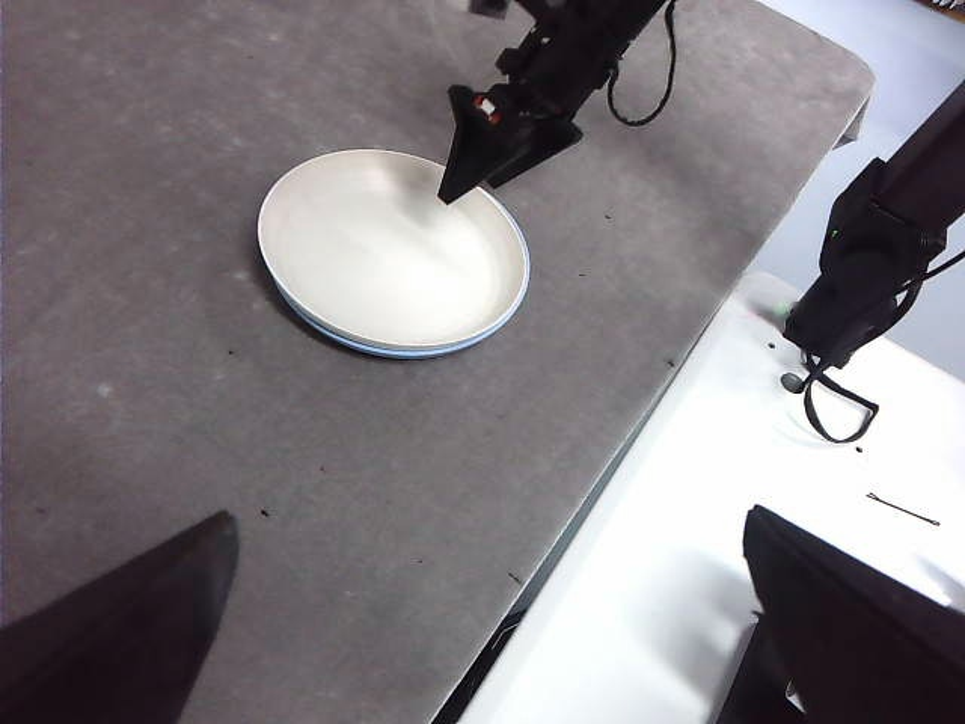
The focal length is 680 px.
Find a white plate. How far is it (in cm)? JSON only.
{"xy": [389, 270], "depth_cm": 53.5}
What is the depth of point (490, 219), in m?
0.568
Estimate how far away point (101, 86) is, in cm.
60.0
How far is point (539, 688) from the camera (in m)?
0.395
